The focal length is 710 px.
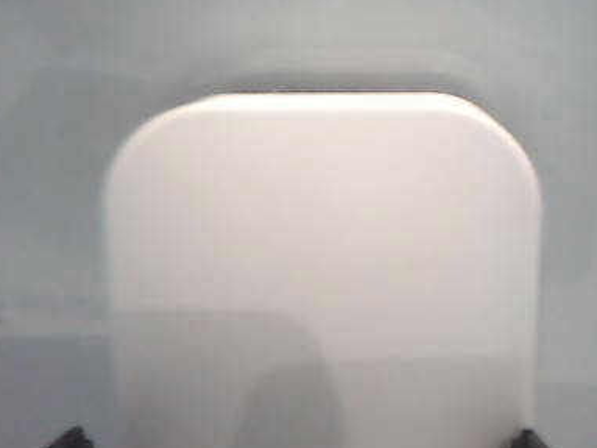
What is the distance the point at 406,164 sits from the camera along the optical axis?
0.365 ft

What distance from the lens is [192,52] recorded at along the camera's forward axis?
117 mm

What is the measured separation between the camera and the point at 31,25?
11.9cm

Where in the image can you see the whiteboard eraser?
(324, 308)

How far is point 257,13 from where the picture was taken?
4.45 inches
